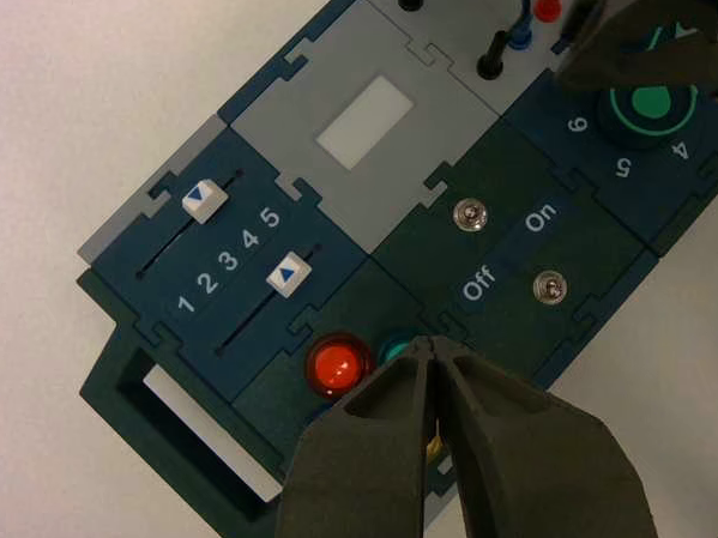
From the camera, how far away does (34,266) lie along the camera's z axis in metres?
0.35

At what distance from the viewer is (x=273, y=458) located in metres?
0.25

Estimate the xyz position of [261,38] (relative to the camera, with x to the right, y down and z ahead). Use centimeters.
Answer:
(-6.6, -15.9, 36.1)

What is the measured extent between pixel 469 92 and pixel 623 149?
0.08 meters

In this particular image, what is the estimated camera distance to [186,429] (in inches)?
10.67

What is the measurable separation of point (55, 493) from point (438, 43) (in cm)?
35.5

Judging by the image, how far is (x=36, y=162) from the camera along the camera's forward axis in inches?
14.20

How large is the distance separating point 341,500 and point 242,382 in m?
0.19

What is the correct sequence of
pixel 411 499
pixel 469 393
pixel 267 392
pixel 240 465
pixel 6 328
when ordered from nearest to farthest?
pixel 411 499, pixel 469 393, pixel 267 392, pixel 240 465, pixel 6 328

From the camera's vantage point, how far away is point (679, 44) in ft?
0.55

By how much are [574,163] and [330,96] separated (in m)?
0.13

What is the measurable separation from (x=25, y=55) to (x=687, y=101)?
16.18 inches

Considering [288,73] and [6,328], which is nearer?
[288,73]

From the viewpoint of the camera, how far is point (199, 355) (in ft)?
0.85

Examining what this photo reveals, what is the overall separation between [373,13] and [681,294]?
26.0 cm

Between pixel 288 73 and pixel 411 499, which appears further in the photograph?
pixel 288 73

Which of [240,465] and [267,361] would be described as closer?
[267,361]

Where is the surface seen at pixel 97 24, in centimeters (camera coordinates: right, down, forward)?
(-17.9, -16.8, 36.8)

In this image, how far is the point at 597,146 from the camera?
0.26 metres

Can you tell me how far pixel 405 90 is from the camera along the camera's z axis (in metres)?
0.27

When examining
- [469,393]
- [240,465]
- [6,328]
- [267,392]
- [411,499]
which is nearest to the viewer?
[411,499]

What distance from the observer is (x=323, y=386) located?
0.804 ft

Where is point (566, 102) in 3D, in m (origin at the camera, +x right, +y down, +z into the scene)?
(0.107, -0.086, 0.260)
